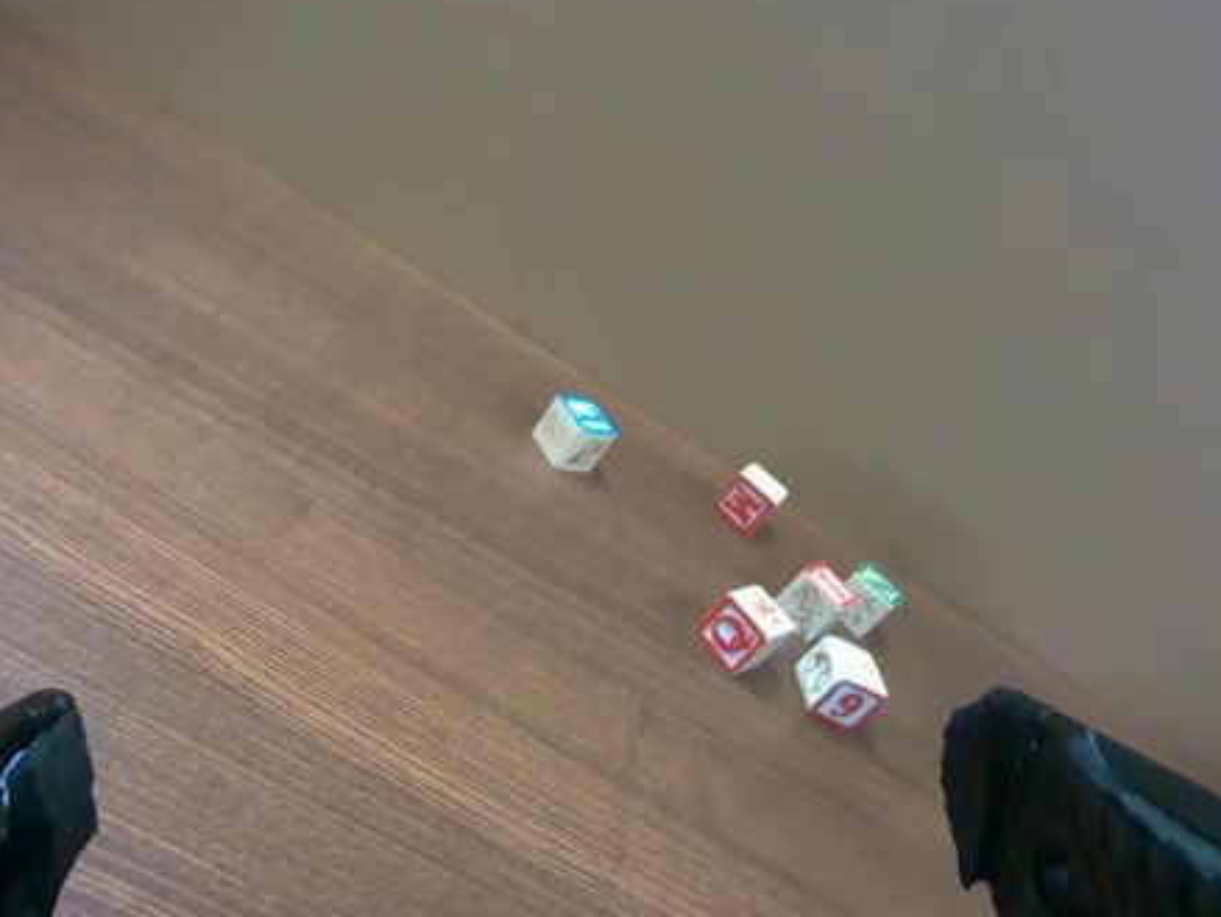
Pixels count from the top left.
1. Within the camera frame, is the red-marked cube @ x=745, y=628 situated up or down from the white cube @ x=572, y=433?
down
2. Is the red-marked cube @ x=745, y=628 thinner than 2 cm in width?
no
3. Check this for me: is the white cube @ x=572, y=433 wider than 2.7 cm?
yes
